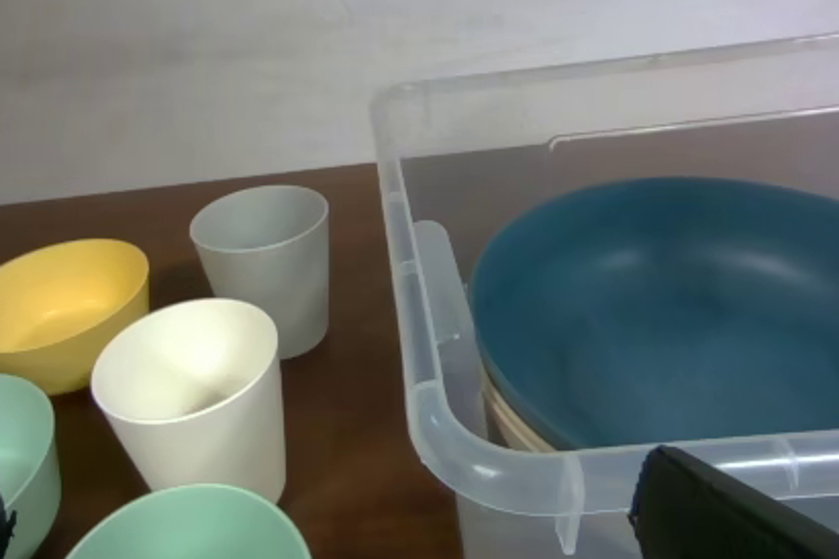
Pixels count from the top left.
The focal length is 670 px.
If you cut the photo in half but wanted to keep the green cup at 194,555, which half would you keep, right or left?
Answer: Left
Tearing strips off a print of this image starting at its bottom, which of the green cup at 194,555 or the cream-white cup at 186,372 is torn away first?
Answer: The green cup
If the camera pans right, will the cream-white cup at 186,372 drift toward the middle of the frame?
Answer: No
